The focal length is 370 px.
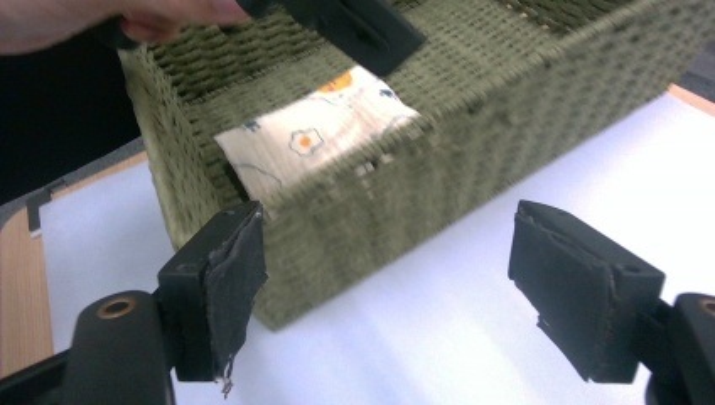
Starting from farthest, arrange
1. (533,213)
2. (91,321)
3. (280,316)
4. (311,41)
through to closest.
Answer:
(311,41), (280,316), (533,213), (91,321)

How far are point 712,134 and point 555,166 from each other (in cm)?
12.3

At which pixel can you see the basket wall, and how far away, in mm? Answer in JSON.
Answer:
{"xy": [405, 194], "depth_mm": 196}

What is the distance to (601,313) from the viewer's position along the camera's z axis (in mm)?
69

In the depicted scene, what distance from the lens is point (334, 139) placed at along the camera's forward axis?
29.0cm

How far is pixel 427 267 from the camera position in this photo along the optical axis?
0.805 feet

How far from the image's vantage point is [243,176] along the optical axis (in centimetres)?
27.4

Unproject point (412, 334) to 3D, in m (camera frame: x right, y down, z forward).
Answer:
(0.034, 0.081, 0.222)

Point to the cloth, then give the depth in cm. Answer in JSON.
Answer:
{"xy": [312, 134], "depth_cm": 29.8}

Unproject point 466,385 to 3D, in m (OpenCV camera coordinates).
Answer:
(0.061, 0.103, 0.204)

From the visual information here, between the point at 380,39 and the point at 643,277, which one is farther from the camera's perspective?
the point at 380,39

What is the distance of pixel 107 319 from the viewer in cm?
6.1

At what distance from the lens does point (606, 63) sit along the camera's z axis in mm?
209

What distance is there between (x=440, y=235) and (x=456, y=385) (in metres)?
0.10

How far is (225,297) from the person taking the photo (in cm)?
7.4

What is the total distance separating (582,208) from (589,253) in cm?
21.8

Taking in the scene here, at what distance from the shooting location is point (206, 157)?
31.9 cm

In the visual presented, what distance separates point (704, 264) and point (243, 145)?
0.32m

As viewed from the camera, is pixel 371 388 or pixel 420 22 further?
pixel 420 22
